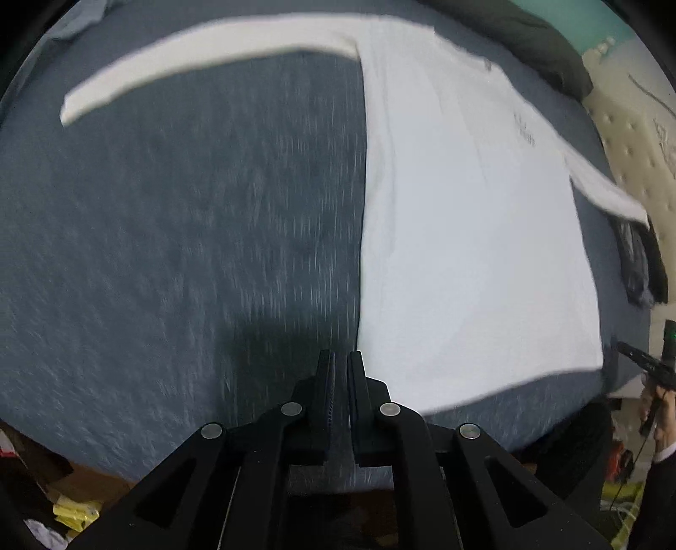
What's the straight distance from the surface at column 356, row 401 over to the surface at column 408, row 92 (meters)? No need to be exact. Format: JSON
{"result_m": 0.24}

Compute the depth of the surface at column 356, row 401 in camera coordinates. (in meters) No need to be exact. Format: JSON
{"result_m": 0.08}

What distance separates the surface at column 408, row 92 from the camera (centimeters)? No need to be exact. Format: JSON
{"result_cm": 17}

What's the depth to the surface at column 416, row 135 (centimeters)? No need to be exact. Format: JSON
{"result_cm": 17}

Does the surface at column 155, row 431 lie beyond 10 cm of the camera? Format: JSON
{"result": true}

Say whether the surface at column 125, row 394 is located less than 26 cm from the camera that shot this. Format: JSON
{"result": true}

